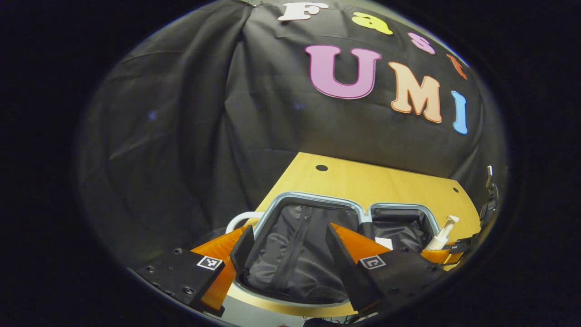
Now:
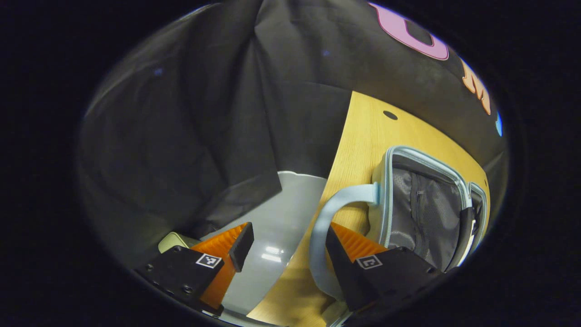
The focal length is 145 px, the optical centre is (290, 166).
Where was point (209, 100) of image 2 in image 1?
[197, 165]
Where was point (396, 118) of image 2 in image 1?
[326, 169]
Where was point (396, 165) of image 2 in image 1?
[290, 203]
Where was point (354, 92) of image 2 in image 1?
[299, 153]
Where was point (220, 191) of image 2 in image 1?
[206, 232]
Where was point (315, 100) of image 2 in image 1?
[272, 163]
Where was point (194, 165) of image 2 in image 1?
[187, 209]
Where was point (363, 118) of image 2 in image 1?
[295, 175]
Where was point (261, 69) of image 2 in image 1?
[232, 141]
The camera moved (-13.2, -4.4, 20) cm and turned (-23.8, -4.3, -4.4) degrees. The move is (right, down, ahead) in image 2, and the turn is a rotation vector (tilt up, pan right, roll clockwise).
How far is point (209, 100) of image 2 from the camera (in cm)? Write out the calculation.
Same point in image 1: (197, 165)
Lens distortion: too large to triangulate
Depth: about 34.9 cm
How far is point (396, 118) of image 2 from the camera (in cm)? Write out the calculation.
Same point in image 1: (326, 169)
Lens distortion: too large to triangulate
Depth: about 36.2 cm
